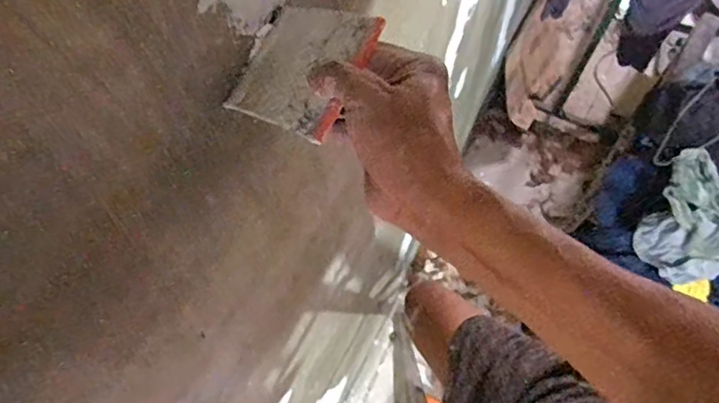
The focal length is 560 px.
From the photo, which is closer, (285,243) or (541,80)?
(285,243)

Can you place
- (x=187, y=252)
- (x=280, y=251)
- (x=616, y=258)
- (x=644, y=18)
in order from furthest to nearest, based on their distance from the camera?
(x=644, y=18) > (x=616, y=258) > (x=280, y=251) > (x=187, y=252)

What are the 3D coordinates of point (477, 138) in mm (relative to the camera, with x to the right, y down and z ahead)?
(521, -279, 2447)

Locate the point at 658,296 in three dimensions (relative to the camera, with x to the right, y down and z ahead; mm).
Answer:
(147, 47, 274)

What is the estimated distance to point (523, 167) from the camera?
8.019ft

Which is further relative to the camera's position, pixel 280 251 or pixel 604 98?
pixel 604 98

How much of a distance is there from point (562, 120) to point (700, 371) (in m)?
2.456

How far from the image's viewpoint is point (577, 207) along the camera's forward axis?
2.041m

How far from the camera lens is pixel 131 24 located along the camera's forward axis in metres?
0.260

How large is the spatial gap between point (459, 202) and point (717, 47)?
2.294 m

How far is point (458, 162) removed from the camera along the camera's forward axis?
276 mm

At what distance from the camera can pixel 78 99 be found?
25.2cm

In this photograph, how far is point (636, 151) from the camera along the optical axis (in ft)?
5.160

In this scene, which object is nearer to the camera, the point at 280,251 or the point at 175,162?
the point at 175,162

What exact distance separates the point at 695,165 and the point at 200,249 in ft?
4.797

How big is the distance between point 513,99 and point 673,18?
0.668 metres

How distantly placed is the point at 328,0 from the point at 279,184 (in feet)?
0.557

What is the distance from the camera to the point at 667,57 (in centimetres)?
221.6

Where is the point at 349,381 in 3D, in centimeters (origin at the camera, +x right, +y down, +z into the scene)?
(-3.9, 69.5, 215.6)

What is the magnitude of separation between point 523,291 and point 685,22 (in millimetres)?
2424

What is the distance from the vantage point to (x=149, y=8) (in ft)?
0.871

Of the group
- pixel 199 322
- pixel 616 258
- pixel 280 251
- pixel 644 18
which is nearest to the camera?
pixel 199 322

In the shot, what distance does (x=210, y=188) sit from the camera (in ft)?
1.364
